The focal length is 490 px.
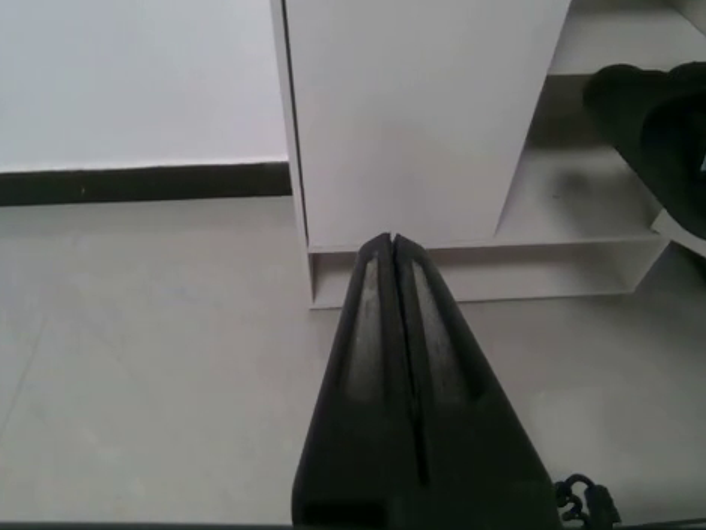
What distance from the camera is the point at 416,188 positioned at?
44.8 cm

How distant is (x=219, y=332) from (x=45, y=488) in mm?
224

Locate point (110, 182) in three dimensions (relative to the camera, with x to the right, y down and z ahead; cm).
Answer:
(-32.7, -11.0, 65.5)

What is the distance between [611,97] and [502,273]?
0.30 m

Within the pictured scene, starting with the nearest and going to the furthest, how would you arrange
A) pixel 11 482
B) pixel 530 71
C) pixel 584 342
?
1. pixel 530 71
2. pixel 11 482
3. pixel 584 342

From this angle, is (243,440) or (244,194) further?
(244,194)

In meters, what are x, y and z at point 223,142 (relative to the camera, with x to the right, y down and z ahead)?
(-0.169, -0.158, 0.633)

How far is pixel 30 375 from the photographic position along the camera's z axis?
1.748 ft

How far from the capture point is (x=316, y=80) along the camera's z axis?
35.8 centimetres

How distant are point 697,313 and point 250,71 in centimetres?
61.9

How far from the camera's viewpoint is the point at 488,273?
61.0 cm

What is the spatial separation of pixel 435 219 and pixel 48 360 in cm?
45.3

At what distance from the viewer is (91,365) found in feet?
1.77

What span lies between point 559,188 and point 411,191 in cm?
20.1

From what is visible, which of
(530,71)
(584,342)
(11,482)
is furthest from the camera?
(584,342)

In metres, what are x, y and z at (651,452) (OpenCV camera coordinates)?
(0.308, 0.194, 0.502)

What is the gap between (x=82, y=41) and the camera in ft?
1.74

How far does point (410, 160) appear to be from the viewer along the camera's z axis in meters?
0.42

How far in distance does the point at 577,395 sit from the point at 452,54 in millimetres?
389

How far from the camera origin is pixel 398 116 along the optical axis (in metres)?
0.39

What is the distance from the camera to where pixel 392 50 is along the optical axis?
1.141 ft

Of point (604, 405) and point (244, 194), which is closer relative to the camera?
point (604, 405)

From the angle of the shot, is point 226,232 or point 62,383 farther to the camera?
point 226,232
